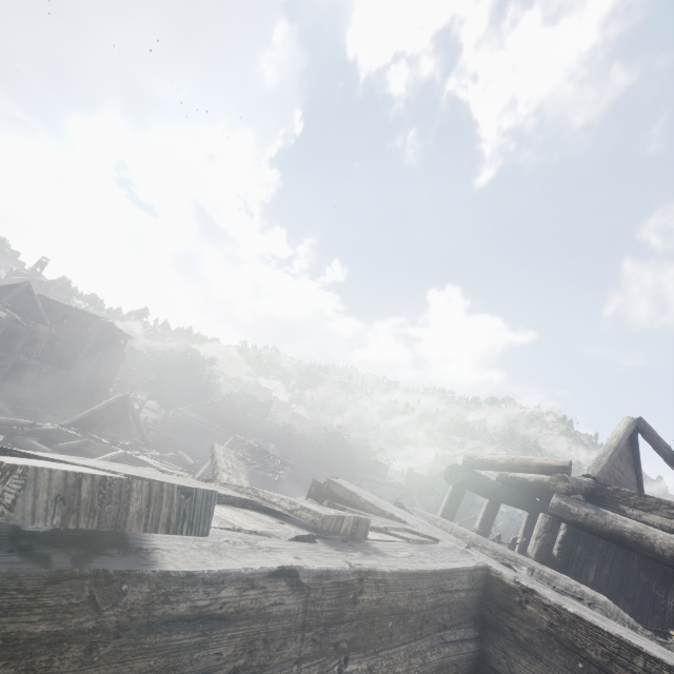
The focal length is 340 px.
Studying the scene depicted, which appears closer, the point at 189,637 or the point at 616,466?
the point at 189,637

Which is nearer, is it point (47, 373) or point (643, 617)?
point (643, 617)

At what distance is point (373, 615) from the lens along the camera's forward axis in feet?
5.91

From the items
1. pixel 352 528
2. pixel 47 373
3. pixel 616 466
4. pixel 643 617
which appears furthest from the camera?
pixel 47 373

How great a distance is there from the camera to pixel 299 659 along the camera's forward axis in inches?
58.4

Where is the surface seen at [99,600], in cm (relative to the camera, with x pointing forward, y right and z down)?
(99, -70, 77)

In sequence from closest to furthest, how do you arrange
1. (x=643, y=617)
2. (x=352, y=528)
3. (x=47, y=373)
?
(x=352, y=528)
(x=643, y=617)
(x=47, y=373)

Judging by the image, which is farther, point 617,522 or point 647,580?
point 647,580

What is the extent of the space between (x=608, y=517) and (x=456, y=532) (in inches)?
156

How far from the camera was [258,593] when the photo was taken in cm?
133

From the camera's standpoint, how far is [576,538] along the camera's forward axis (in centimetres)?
854

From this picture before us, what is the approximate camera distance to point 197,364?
47.9m

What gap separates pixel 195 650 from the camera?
3.87 ft

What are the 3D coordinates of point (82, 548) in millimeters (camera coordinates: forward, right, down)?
(1059, -799, 663)

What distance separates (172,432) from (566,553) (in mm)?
38674

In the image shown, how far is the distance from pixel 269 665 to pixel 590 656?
2295 millimetres

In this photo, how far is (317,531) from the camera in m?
2.12

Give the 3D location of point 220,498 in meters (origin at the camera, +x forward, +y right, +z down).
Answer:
(2.38, -0.82, 1.14)

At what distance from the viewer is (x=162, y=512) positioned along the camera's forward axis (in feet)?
3.06

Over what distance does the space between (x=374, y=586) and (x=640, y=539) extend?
7371 millimetres

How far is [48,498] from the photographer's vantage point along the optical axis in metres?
0.77

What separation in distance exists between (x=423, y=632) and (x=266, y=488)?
2859 cm

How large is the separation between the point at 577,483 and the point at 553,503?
3.18 feet
